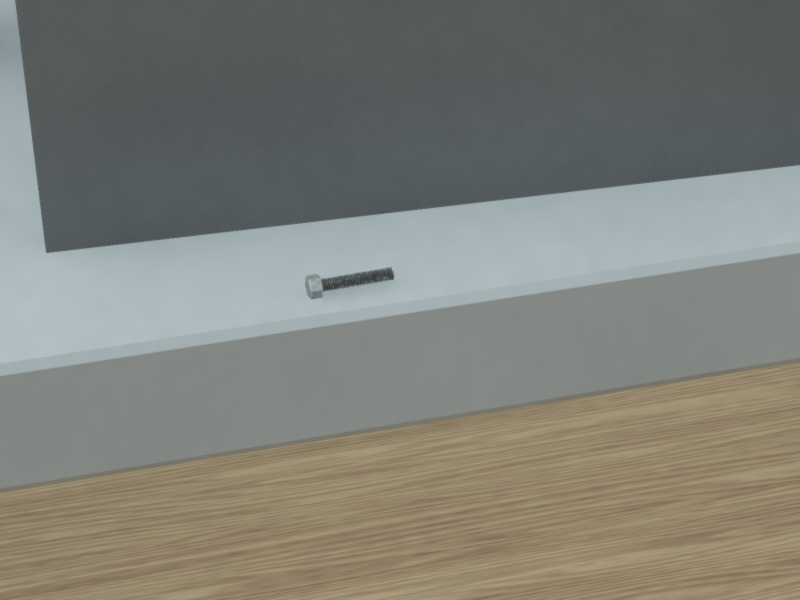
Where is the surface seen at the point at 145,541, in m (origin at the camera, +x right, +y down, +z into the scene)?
(-0.193, 0.183, 1.924)

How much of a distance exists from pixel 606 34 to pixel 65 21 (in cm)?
12.7

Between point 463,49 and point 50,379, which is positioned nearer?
point 50,379

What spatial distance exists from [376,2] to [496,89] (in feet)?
0.119

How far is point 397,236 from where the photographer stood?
1.944ft

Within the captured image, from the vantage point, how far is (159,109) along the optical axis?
59.1 cm

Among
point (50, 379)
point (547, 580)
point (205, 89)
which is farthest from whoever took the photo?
point (547, 580)

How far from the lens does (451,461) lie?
202.3 centimetres

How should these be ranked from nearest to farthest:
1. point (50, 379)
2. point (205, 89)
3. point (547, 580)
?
point (50, 379) < point (205, 89) < point (547, 580)

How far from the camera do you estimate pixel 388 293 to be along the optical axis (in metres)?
0.558

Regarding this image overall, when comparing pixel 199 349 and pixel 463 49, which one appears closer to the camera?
pixel 199 349

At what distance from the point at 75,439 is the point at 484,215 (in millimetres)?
119

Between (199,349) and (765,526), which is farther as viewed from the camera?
(765,526)

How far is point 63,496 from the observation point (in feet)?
6.593

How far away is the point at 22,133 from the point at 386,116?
0.443 ft

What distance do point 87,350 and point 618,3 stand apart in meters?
0.156

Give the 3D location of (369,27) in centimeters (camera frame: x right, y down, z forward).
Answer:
(-0.7, -6.3, 59.2)

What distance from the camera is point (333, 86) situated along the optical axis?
596mm

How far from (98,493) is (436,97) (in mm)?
1445

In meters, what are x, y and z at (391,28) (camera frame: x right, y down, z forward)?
(-0.002, -0.063, 0.593)

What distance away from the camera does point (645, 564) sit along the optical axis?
6.018ft

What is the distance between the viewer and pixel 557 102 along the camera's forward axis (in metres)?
0.606

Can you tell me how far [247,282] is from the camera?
57.0 cm
